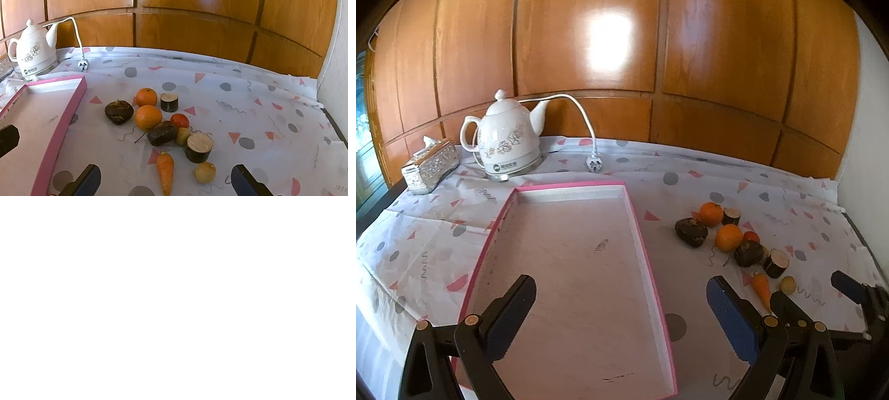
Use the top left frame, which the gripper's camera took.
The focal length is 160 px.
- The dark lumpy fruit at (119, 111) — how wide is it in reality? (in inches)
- about 1.7 inches
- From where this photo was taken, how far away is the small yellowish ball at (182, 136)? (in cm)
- about 21.7 centimetres
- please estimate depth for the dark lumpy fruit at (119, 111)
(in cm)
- about 24.4 centimetres
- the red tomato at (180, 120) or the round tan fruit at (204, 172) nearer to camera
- the round tan fruit
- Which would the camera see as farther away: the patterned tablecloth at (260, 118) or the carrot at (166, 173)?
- the patterned tablecloth
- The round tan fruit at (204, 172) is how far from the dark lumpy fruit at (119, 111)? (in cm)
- about 15.6 centimetres
